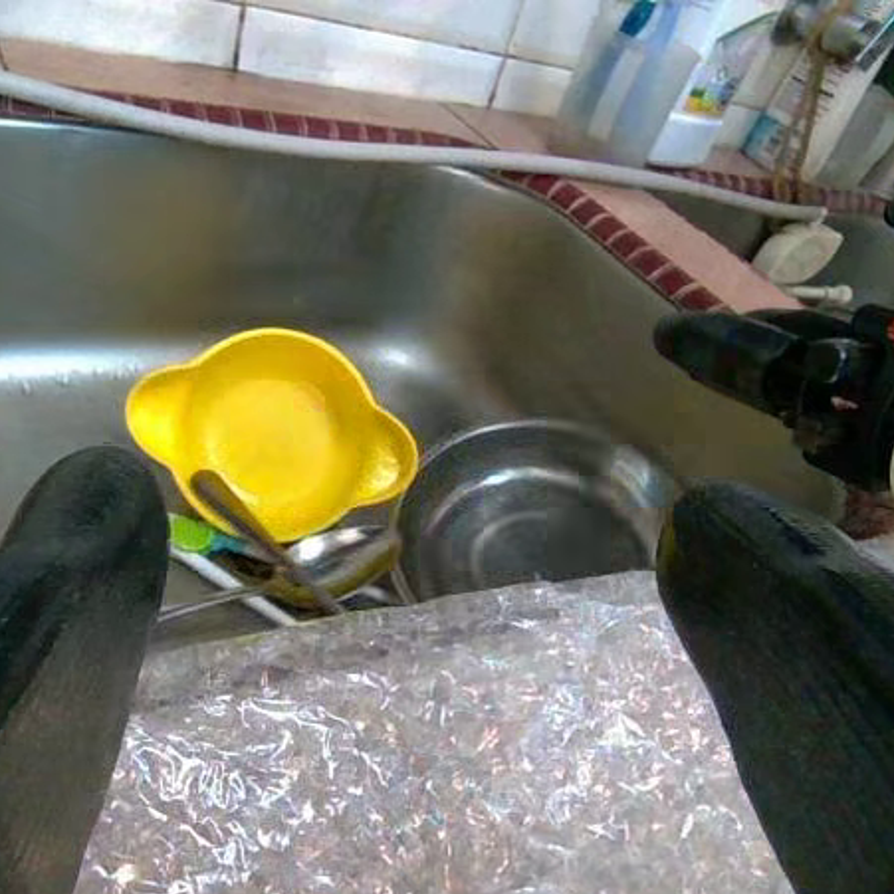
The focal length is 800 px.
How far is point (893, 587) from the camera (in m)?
0.073
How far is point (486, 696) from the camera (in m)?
0.149
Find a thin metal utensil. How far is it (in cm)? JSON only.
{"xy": [209, 484], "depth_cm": 40.3}
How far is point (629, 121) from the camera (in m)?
0.481
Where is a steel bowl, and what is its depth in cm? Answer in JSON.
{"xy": [530, 500], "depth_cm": 43.9}
